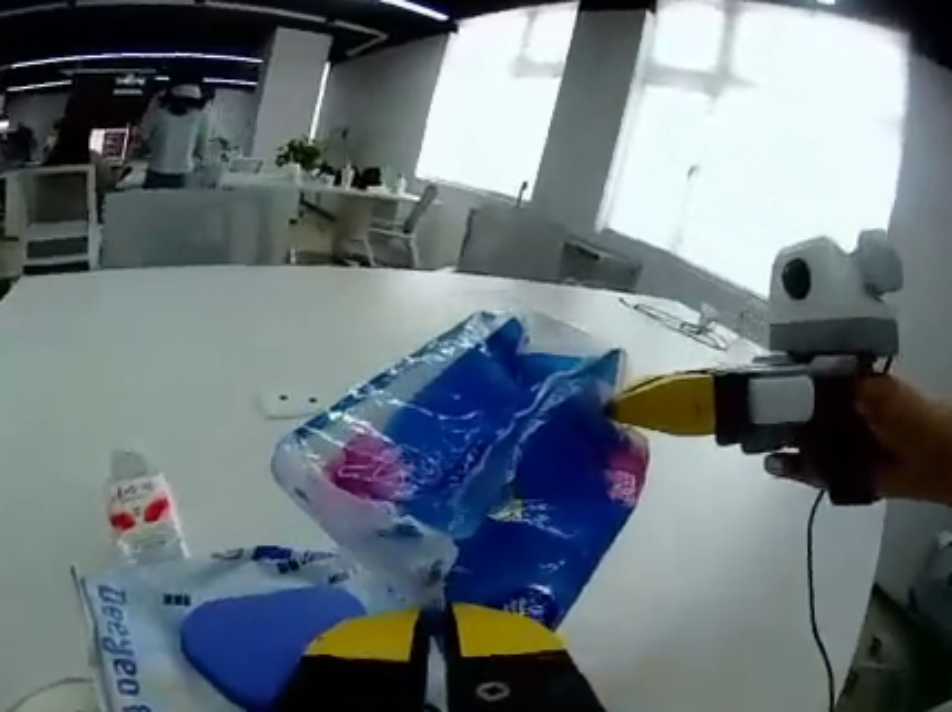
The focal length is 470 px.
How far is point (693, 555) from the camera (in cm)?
40.8
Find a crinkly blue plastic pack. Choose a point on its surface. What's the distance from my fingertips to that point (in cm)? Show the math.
Where the fingertips would meet: at (427, 580), depth: about 12.4 cm
Crinkly blue plastic pack: at (476, 477), depth: about 14.2 cm
Ahead = object depth - fingertip depth = 14.2 - 12.4 = 1.8 cm
Right of the fingertips: about 1.5 cm
Down from the fingertips: about -2.7 cm
Total distance = sqrt(ahead^2 + right^2 + down^2) = sqrt(1.8^2 + 1.5^2 + (-2.7)^2) = 3.6 cm
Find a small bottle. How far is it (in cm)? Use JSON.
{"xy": [145, 522], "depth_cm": 24.3}
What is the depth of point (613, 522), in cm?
16.2
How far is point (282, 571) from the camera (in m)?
0.262
